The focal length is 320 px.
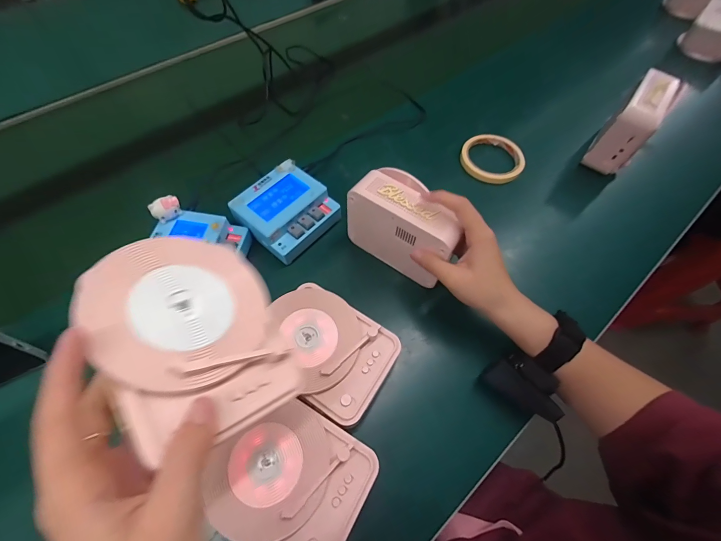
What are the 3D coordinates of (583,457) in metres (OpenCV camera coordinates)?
(0.309, 0.259, 0.445)

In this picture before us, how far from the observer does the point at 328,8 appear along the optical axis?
769mm

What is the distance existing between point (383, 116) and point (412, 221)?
303 millimetres

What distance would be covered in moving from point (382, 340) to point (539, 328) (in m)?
0.15

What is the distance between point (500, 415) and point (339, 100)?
0.54 m

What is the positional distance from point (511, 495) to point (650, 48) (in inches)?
38.65

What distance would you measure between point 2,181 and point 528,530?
0.99m

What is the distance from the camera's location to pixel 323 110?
0.56m

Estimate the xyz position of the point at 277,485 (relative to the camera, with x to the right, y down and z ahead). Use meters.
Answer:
(-0.065, 0.168, 0.252)

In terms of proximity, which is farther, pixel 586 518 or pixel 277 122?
pixel 277 122

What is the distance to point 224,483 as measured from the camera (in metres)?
0.25

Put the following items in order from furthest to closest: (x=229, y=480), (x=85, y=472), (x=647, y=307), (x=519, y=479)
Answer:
(x=647, y=307)
(x=519, y=479)
(x=229, y=480)
(x=85, y=472)

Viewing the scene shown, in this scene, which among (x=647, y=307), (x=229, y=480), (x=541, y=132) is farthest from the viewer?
(x=647, y=307)

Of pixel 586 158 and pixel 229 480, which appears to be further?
pixel 586 158

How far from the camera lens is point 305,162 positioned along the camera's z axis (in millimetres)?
488

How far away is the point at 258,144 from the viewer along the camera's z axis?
0.53 metres

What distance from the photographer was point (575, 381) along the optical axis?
32.6 centimetres

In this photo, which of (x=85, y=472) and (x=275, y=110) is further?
(x=275, y=110)

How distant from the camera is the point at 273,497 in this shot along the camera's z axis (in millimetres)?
247

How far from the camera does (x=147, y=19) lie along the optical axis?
0.76m

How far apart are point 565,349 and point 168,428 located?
31.8cm

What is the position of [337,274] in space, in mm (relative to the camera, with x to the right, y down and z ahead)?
(-31, 5, 429)

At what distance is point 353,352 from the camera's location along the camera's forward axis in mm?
306
